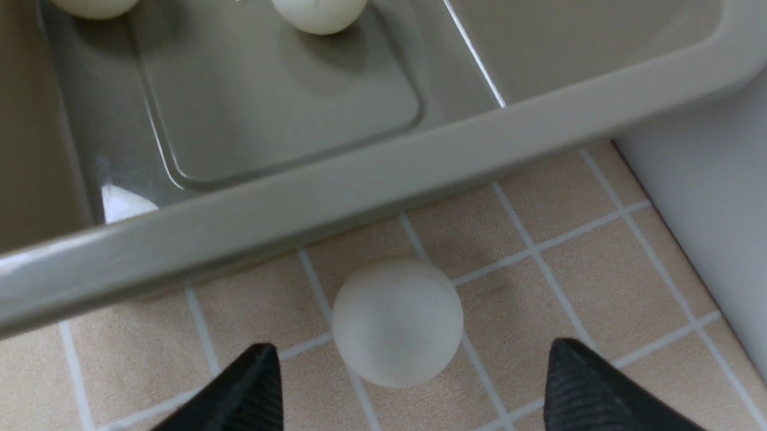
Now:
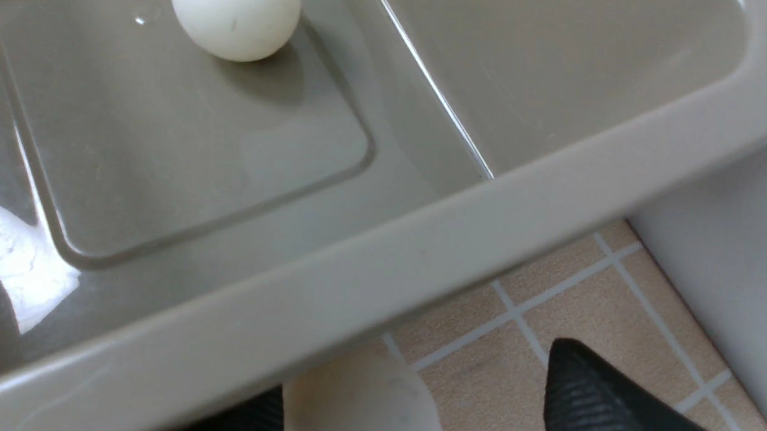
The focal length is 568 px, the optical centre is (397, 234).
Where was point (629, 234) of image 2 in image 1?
[640, 193]
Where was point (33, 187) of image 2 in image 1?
[153, 127]
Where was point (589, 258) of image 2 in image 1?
[602, 210]
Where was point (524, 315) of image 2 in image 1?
[541, 252]
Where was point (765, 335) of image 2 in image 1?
[751, 280]
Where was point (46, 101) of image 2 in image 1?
[163, 61]
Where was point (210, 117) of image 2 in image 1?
[291, 79]
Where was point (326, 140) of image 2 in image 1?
[384, 102]
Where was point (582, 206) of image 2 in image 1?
[570, 126]
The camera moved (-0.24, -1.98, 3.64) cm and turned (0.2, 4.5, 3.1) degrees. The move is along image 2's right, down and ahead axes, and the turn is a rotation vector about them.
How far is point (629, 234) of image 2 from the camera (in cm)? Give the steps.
Match in image 1: (640, 193)
Lens distortion: small
Corrected for the turn = (640, 193) rotated by (-0.2, -4.5, -3.1) degrees = (586, 185)
Disparity in y = 185 - 234 = -49 px
Pixels from centre = 185 - 234 = -49 px
Depth = (focal length * move down - pixels from centre * move ahead) / disparity = (568 * (-1.98) - (-49) * 3.64) / (-49) = (-1124.64 - (-178.36)) / (-49) = -946.28 / (-49) = 19.3 cm
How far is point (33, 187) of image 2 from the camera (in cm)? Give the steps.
Match in image 1: (153, 127)
Lens distortion: small
Corrected for the turn = (153, 127) rotated by (-0.2, -4.5, -3.1) degrees = (93, 140)
Disparity in x = 93 - 33 = 60 px
Pixels from centre = 93 - 397 = -304 px
Depth = (focal length * move right - pixels from centre * move ahead) / disparity = (568 * (-0.24) - (-304) * 3.64) / 60 = (-136.32 - (-1106.56)) / 60 = 970.24 / 60 = 16.2 cm
